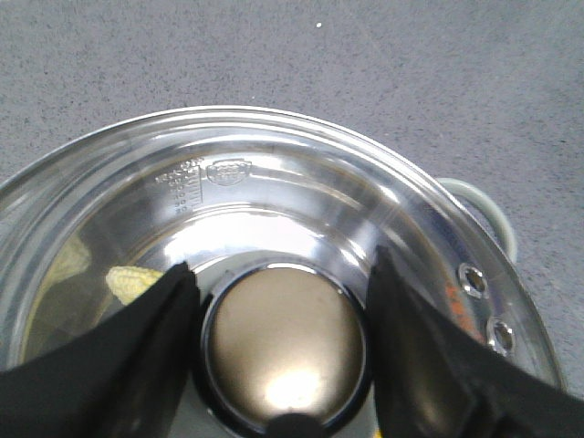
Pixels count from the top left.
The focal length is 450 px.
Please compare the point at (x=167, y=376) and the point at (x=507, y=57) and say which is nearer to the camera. The point at (x=167, y=376) is in front.
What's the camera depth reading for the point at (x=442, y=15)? About 556 mm from the camera.
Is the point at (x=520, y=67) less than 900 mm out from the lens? Yes.
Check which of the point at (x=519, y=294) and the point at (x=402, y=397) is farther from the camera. The point at (x=519, y=294) is more distant.
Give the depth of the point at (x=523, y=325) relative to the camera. It's roughly 173 mm from the lens.
